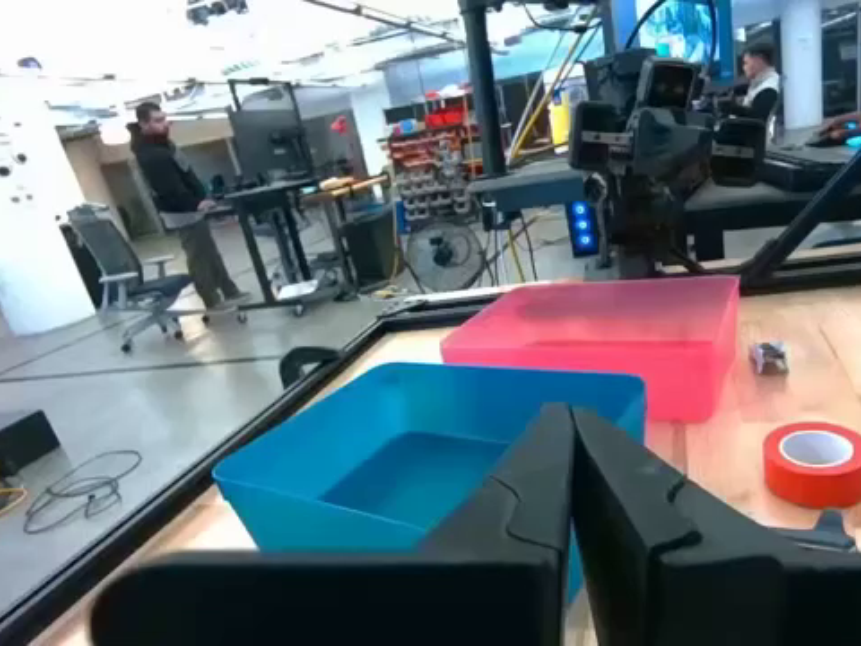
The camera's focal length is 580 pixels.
Query: As the camera sees it, are both 'the gripper isn't left of the red tape roll' and 'the red tape roll isn't right of the gripper' true?
(1) yes
(2) no
Result: 2
Query: To reach the red tape roll from the image centre, should the gripper move away from or towards the image's left edge?
(1) towards
(2) away from
Result: 2
